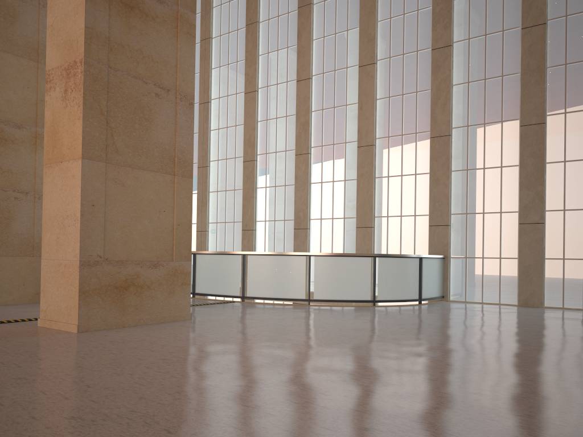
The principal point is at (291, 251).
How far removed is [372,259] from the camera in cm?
2139

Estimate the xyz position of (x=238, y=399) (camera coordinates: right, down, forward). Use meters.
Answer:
(-0.59, 1.65, 5.60)

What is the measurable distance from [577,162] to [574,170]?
0.30 meters

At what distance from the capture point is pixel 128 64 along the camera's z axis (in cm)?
1108

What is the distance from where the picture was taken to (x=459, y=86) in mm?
19505

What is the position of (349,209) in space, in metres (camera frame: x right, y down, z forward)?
(2.57, -1.85, 22.21)

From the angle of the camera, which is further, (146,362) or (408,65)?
(408,65)

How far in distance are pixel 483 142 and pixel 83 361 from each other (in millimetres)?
16418

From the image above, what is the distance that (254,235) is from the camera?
82.9ft

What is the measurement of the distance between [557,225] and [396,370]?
13.0m

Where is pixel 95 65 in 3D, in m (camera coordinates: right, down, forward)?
(-4.05, -3.85, 10.40)

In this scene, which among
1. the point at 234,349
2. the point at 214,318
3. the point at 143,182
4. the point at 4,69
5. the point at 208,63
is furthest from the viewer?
the point at 208,63

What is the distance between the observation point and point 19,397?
218 inches

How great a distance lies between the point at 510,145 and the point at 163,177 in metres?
12.9

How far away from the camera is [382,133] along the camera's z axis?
70.1 feet

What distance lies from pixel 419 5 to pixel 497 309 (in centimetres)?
1267

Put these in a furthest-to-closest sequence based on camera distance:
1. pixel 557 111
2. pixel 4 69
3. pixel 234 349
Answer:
pixel 557 111, pixel 4 69, pixel 234 349

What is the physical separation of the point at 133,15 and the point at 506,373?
1040cm

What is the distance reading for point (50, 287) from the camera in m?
10.8

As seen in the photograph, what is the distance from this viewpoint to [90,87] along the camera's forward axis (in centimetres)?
1032

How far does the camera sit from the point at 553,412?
5.33 metres

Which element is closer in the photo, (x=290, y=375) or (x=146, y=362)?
(x=290, y=375)

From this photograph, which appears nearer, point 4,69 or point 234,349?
point 234,349
